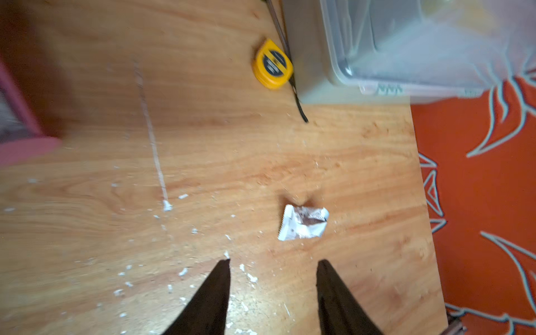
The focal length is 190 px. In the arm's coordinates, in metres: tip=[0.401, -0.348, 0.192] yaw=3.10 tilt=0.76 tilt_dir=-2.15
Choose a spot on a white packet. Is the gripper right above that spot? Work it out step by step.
White packet: at (304, 224)
Going straight down, the gripper lands at: (213, 223)
Offset right in the image: about 0.121 m
Offset up in the image: about -0.004 m
Image right, in the arm's axes = (cos(yaw), sin(yaw)) = (cos(3.10), sin(3.10)) = (-0.999, 0.042)
Image up, in the arm's axes = (-sin(yaw), cos(yaw)) = (-0.042, -0.999)
Move = offset right * image right + offset up * image up = 0.121 * (-0.999, 0.042) + (-0.004) * (-0.042, -0.999) = (-0.121, 0.009) m
Goal = tip + move = (0.401, -0.348) + (-0.121, 0.009) = (0.280, -0.339) m
Length of the move = sqrt((-0.121)^2 + 0.009^2) = 0.121 m
Lined up (within 0.02 m)? 0.121 >= 0.02, so no
